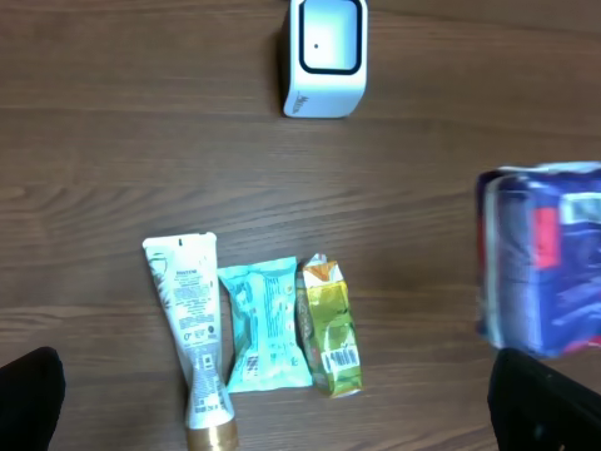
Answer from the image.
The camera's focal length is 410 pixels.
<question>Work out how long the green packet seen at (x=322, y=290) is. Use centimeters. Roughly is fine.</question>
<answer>In the real world, the longest dimension of the green packet seen at (x=322, y=290) is about 14 cm.</answer>
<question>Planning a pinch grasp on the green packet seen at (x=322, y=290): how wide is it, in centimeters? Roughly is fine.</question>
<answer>In reality, the green packet seen at (x=322, y=290) is 5 cm wide.</answer>
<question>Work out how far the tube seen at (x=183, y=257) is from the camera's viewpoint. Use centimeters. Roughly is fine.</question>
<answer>Seen from the camera, the tube seen at (x=183, y=257) lies at a depth of 42 cm.</answer>
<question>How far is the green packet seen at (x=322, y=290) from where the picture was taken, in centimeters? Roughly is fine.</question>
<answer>The depth of the green packet seen at (x=322, y=290) is 42 cm.</answer>
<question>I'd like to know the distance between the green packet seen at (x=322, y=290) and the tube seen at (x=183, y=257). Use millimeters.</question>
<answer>The estimated distance from the tube seen at (x=183, y=257) to the green packet seen at (x=322, y=290) is 146 mm.</answer>
